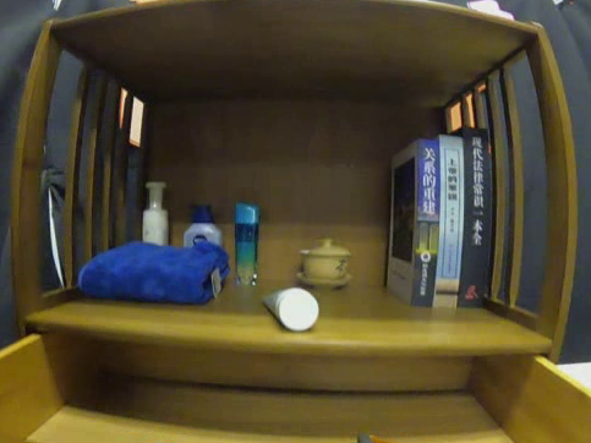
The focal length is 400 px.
How do the spot at pixel (568,364) and the spot at pixel (286,78) compare, which is closer to the camera?
spot at pixel (286,78)
Say whether the spot at pixel (16,367) is located less than 10 centimeters from the camera that shot this. Write 1 for yes and 0 for no.
0
Roughly how far is the spot at pixel (356,305) from the spot at pixel (271,147) in the actual scene, in cm?
39.1
How far into the scene is the spot at pixel (271,147), counting from the camera, in cm?
76.1
Which is the far one, the spot at pixel (29,114) or the spot at pixel (386,82)?
spot at pixel (386,82)
depth of the spot at pixel (356,305)
Use cm.
54.0
